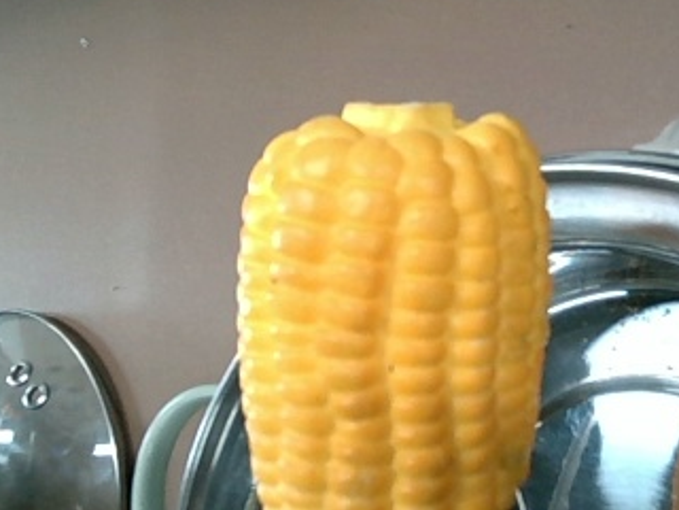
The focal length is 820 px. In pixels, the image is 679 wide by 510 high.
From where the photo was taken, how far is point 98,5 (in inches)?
22.04

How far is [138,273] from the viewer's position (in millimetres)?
500

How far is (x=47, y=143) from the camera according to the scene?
1.880 ft

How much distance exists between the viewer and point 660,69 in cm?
32.1

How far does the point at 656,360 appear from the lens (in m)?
0.234

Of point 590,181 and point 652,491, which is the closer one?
point 590,181

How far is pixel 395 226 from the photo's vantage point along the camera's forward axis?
0.113m

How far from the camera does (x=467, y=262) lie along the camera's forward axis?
0.114 metres

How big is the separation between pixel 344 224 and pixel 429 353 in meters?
0.022

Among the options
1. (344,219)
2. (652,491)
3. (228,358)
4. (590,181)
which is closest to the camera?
(344,219)

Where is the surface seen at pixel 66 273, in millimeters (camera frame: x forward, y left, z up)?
(542, 168, -10)

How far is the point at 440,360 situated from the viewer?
0.117 meters

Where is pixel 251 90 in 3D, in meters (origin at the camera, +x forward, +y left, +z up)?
(0.464, 0.048, 0.092)

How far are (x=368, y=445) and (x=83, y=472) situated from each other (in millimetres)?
420

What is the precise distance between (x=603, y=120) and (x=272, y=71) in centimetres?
19.6

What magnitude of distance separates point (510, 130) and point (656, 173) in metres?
0.084

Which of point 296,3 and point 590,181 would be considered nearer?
point 590,181

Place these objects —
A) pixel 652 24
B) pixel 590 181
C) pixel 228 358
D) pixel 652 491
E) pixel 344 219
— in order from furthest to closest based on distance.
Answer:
pixel 228 358 > pixel 652 24 > pixel 652 491 > pixel 590 181 > pixel 344 219

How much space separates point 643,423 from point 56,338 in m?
0.383

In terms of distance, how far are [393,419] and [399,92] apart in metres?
0.302

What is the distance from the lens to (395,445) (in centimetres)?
11.9

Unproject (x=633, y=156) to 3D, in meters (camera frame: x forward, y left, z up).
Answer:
(0.200, -0.074, 0.025)
